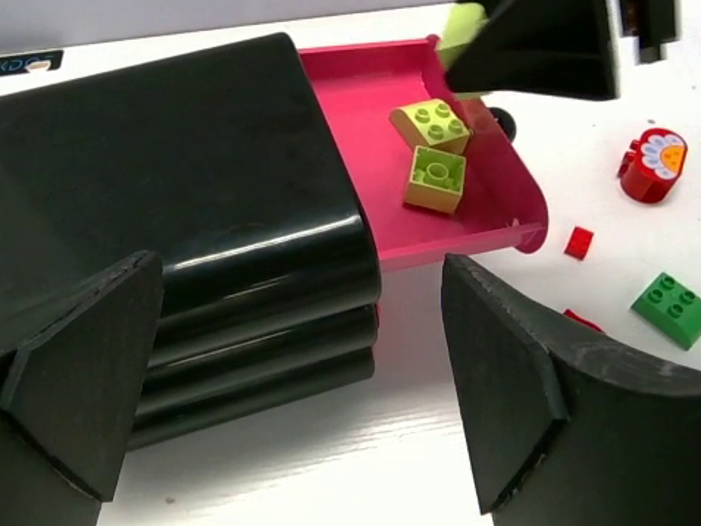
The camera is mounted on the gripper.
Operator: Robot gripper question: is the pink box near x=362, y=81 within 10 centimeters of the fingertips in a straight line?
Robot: No.
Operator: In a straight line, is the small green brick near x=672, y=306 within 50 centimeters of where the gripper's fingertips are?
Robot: Yes.
